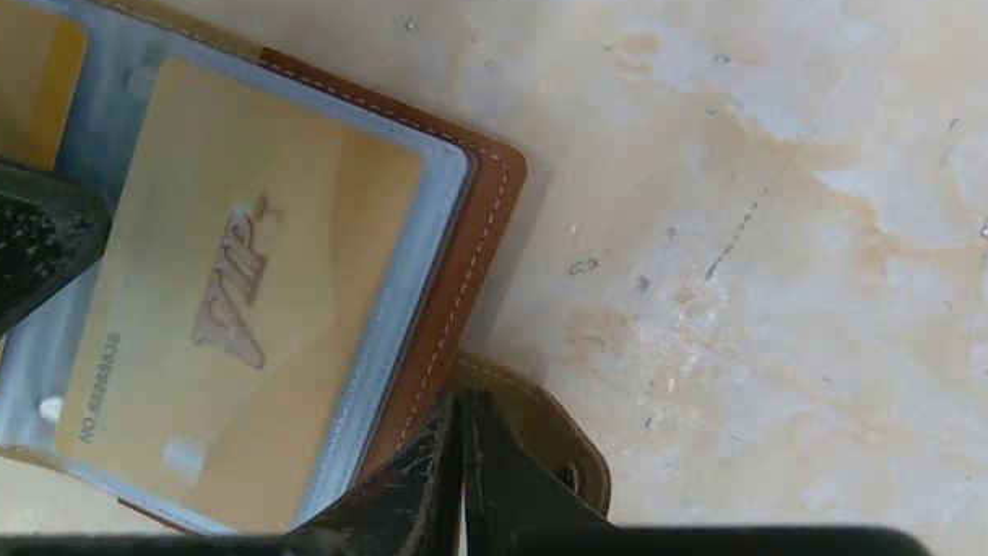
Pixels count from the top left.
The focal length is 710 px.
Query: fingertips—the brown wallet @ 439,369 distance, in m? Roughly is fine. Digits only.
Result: 0.01
